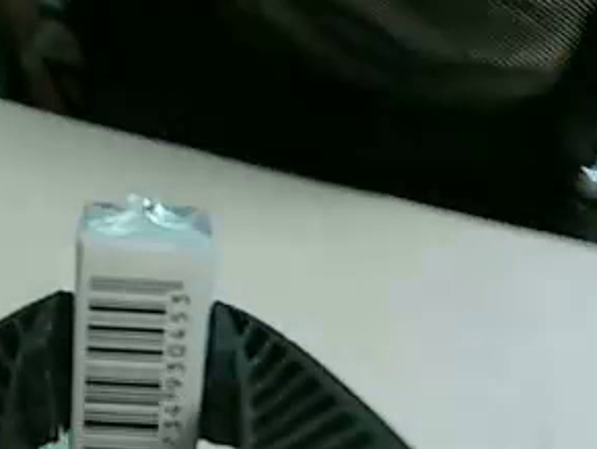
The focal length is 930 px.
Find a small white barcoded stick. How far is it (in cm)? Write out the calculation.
Position in the image: (128, 408)
Opposite edges: (72, 434), (196, 439)
Size in the image = sqrt((196 - 72)^2 + (439 - 434)^2) = 124 px
Actual size: about 1.7 cm
Distance from the camera = focal length * actual size / size in the image = 930 * 1.7 / 124 = 12.8 cm
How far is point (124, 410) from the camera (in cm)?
12.8
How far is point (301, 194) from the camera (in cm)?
53.4
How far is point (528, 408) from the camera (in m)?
0.442
